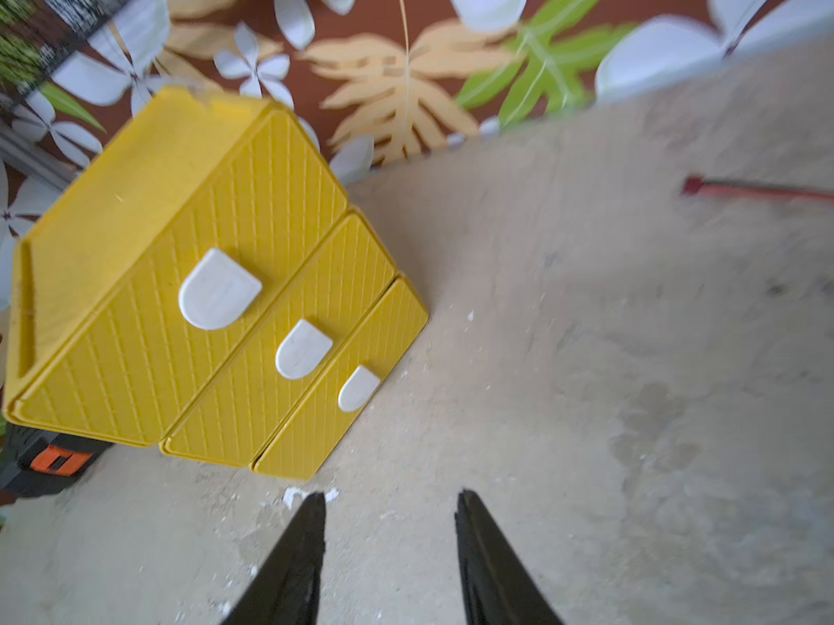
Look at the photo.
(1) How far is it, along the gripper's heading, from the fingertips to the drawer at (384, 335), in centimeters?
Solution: approx. 20.1 cm
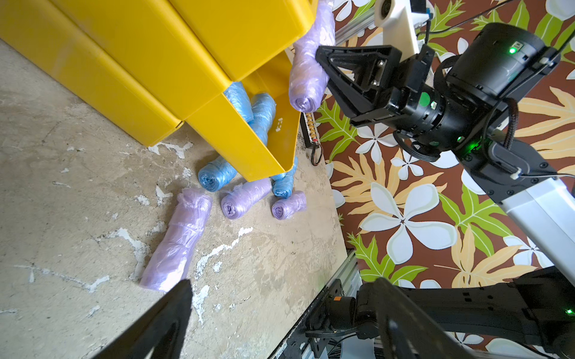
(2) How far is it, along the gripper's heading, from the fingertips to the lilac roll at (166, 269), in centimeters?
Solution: approx. 7.7 cm
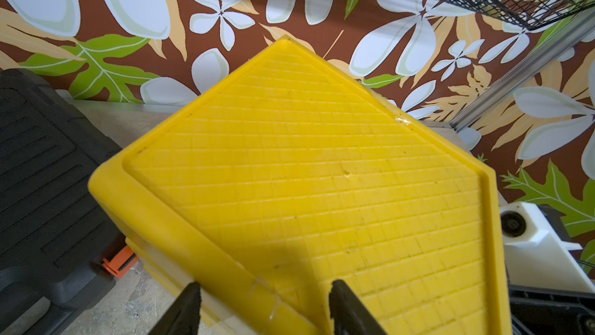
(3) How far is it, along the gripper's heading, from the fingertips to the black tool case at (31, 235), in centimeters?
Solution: approx. 9.1 cm
